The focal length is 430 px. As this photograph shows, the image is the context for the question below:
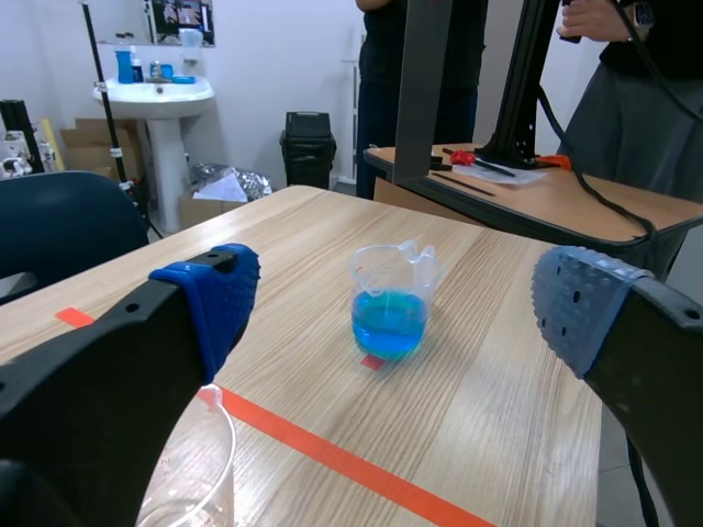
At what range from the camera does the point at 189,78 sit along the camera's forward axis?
2468 mm

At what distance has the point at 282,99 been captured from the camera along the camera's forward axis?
2.62m

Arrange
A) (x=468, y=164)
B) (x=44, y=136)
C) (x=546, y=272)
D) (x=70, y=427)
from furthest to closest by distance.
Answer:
(x=44, y=136)
(x=468, y=164)
(x=546, y=272)
(x=70, y=427)

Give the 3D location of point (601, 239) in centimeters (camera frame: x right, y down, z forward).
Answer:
(38.6, -5.0, 67.3)

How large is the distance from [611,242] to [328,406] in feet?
1.78

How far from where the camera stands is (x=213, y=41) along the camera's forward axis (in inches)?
96.83

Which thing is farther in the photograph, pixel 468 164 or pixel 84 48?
pixel 84 48

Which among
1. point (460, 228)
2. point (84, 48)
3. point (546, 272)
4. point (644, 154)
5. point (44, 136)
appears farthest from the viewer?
point (84, 48)

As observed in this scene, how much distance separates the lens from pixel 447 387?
0.40 meters

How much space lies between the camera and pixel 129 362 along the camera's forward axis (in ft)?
0.25

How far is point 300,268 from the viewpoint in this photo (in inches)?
23.21

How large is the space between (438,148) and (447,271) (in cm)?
73.9

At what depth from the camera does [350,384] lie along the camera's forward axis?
15.71 inches

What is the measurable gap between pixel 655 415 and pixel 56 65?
2926 millimetres

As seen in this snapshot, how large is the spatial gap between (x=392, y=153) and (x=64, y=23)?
217.2 centimetres

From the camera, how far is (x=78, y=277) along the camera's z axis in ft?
1.76

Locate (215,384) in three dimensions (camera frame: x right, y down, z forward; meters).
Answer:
(-0.126, 0.102, 0.389)

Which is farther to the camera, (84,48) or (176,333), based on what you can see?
(84,48)

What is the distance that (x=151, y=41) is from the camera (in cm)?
254.3

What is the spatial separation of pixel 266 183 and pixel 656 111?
5.900 feet

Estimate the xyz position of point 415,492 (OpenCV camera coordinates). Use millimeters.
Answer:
(43, 158, 307)

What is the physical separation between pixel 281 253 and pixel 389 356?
0.27 m
